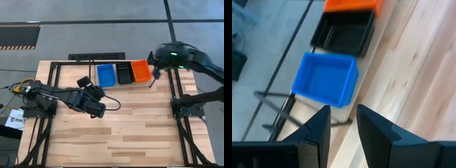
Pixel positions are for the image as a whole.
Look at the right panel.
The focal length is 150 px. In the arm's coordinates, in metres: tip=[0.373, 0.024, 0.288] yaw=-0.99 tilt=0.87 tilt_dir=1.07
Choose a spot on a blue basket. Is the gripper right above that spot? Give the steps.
Blue basket: at (325, 84)
Where the gripper would land: (395, 136)
Error right in the picture ≈ -0.157 m
Error up in the picture ≈ 0.141 m
Picture right, in the arm's axes = (cos(yaw), sin(yaw)) = (cos(-0.99), sin(-0.99)) = (0.549, -0.836)
Picture up, in the arm's axes = (-sin(yaw), cos(yaw)) = (0.836, 0.549)
Move = error right × picture right + error up × picture up = -0.157 × (0.549, -0.836) + 0.141 × (0.836, 0.549) = (0.032, 0.209) m
Goal = tip + move = (0.373, 0.024) + (0.032, 0.209) = (0.405, 0.233) m
Distance to move = √(0.032² + 0.209²) = 0.211 m
Lined up (within 0.02 m)? 0.211 ≥ 0.02, so no
